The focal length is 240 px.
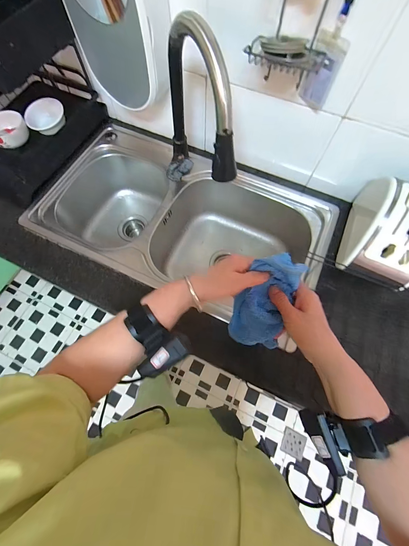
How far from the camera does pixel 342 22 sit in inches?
15.67

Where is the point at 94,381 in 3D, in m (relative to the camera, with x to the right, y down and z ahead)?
(-0.136, 0.134, 0.295)

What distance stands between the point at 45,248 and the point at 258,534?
67.7 centimetres

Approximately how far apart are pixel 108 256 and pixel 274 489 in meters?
0.560

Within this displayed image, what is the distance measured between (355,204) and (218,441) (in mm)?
667

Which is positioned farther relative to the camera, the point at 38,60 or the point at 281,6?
the point at 38,60

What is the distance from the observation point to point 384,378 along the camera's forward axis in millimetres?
534

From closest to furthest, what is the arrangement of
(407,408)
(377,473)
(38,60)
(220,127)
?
(377,473), (220,127), (407,408), (38,60)

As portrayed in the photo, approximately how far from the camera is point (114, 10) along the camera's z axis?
0.506 meters

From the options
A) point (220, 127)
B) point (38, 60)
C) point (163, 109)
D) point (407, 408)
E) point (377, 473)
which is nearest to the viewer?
point (377, 473)

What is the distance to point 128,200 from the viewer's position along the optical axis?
2.934ft

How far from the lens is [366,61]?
440mm

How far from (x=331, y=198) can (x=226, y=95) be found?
0.464 m

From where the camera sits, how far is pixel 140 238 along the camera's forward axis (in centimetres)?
64.9

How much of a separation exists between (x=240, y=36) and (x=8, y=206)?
0.712m

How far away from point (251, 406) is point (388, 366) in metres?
0.784

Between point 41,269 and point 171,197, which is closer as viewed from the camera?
point 41,269

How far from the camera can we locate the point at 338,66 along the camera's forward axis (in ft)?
1.435

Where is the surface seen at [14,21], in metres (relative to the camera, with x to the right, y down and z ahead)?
(-0.398, -0.525, 0.500)

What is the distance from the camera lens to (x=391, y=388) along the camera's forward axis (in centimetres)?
52.8

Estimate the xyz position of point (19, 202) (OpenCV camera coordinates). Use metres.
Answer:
(-0.514, -0.197, 0.665)

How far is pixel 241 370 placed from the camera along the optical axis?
1.819 feet

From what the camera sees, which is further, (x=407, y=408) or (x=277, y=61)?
(x=407, y=408)
